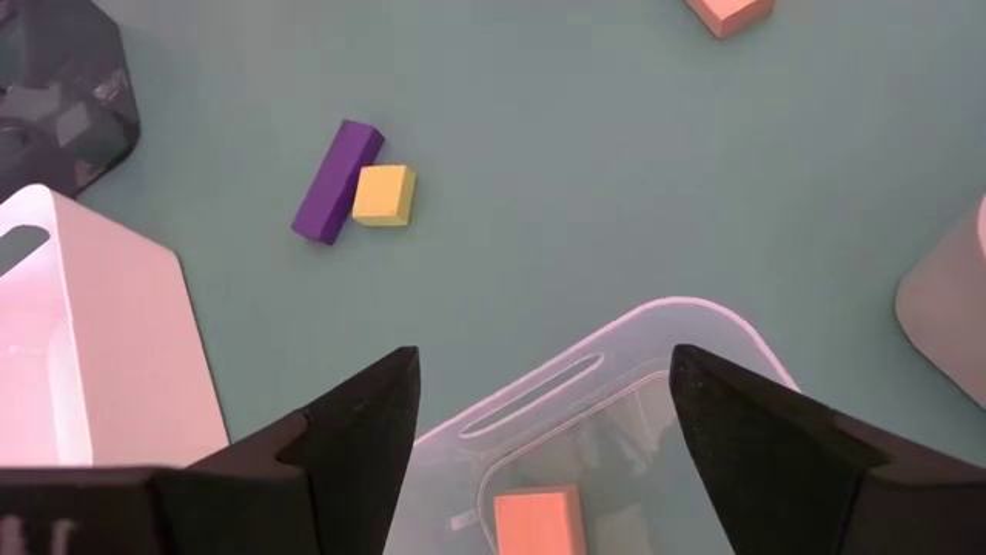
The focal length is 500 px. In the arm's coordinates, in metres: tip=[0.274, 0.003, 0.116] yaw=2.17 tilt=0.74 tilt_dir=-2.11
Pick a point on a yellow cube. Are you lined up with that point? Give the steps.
Yellow cube: pixel (382, 196)
Where the gripper would land if lowered straight down: (619, 402)
Offset right in the picture ≈ -0.122 m
Offset up in the picture ≈ 0.115 m
Picture right, in the arm's axes = (cos(yaw), sin(yaw)) = (cos(2.17), sin(2.17)) = (-0.564, 0.826)
Picture up, in the arm's axes = (-sin(yaw), cos(yaw)) = (-0.826, -0.564)
Move = offset right · picture right + offset up · picture up = -0.122 · (-0.564, 0.826) + 0.115 · (-0.826, -0.564) = (-0.026, -0.166) m
Goal = tip + move = (0.274, 0.003) + (-0.026, -0.166) = (0.248, -0.163) m
Length of the move = √((-0.026)² + (-0.166)²) = 0.168 m
Lined up (within 0.02 m)? 0.168 ≥ 0.02, so no
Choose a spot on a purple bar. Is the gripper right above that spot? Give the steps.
Purple bar: pixel (336, 184)
Where the gripper would land if lowered straight down: (619, 402)
Offset right in the picture ≈ -0.154 m
Offset up in the picture ≈ 0.128 m
Picture right, in the arm's axes = (cos(yaw), sin(yaw)) = (cos(2.17), sin(2.17)) = (-0.564, 0.826)
Picture up, in the arm's axes = (-sin(yaw), cos(yaw)) = (-0.826, -0.564)
Move = offset right · picture right + offset up · picture up = -0.154 · (-0.564, 0.826) + 0.128 · (-0.826, -0.564) = (-0.019, -0.199) m
Goal = tip + move = (0.274, 0.003) + (-0.019, -0.199) = (0.255, -0.196) m
Length of the move = √((-0.019)² + (-0.199)²) = 0.200 m
Lined up (within 0.02 m)? 0.200 ≥ 0.02, so no
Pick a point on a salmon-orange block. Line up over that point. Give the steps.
Salmon-orange block: pixel (539, 526)
Where the gripper would land if lowered straight down: (619, 402)
Offset right in the picture ≈ -0.029 m
Offset up in the picture ≈ -0.047 m
Picture right, in the arm's axes = (cos(yaw), sin(yaw)) = (cos(2.17), sin(2.17)) = (-0.564, 0.826)
Picture up, in the arm's axes = (-sin(yaw), cos(yaw)) = (-0.826, -0.564)
Move = offset right · picture right + offset up · picture up = -0.029 · (-0.564, 0.826) + (-0.047) · (-0.826, -0.564) = (0.055, 0.003) m
Goal = tip + move = (0.274, 0.003) + (0.055, 0.003) = (0.329, 0.006) m
Length of the move = √(0.055² + 0.003²) = 0.055 m
Lined up before the move (within 0.02 m)? 0.055 ≥ 0.02, so no
